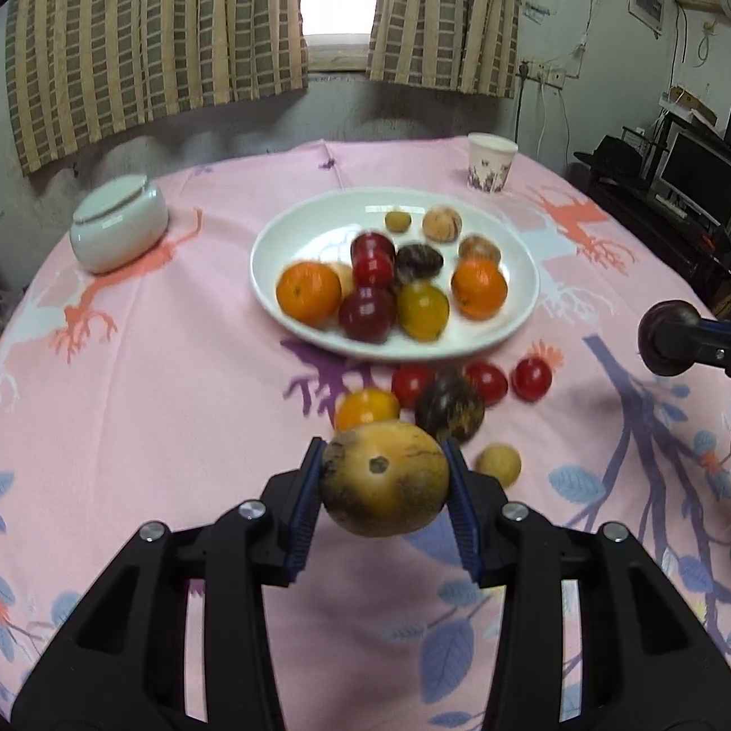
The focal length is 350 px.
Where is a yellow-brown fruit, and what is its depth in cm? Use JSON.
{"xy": [384, 477], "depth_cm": 9.3}
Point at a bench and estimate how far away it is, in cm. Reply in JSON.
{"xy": [157, 394], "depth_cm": 21.6}
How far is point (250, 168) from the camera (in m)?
0.473
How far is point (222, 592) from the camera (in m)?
0.050
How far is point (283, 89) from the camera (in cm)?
68.3
